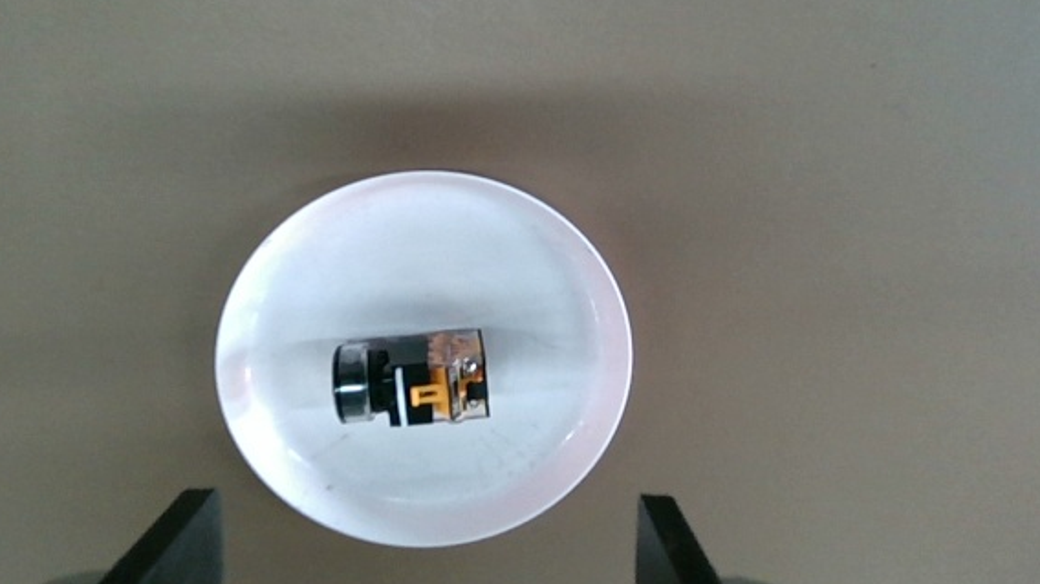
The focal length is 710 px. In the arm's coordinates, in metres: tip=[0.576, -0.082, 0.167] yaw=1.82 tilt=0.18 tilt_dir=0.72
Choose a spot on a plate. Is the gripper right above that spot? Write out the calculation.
Plate: at (407, 251)
Where the gripper would land: (424, 287)
Error right in the image ≈ -0.007 m
Error up in the image ≈ 0.017 m
Image right, in the arm's axes = (cos(yaw), sin(yaw)) = (cos(1.82), sin(1.82)) = (-0.247, 0.969)
Image up, in the arm's axes = (-sin(yaw), cos(yaw)) = (-0.969, -0.247)
Move = error right * image right + error up * image up = -0.007 * (-0.247, 0.969) + 0.017 * (-0.969, -0.247) = (-0.015, -0.011) m
Goal = tip + move = (0.576, -0.082) + (-0.015, -0.011) = (0.561, -0.093) m
Length of the move = sqrt((-0.015)^2 + (-0.011)^2) = 0.019 m
Lined up (within 0.02 m)? 0.019 < 0.02, so yes
